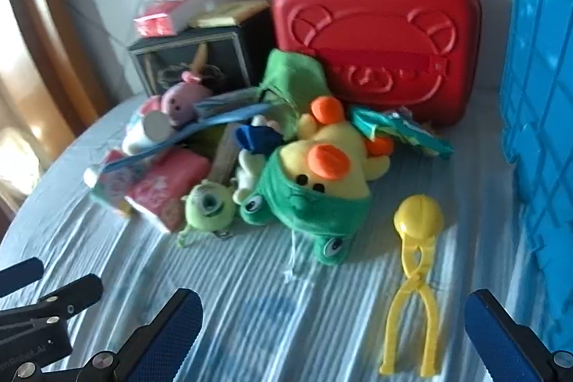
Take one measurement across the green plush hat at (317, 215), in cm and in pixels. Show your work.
Physical size ≈ 12.1 cm
Opposite edges: (257, 183), (353, 234)
Apparent size = √((353 − 257)² + (234 − 183)²) = 109 px
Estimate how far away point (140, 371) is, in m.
0.064
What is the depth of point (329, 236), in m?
0.339
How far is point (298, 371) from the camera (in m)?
0.282
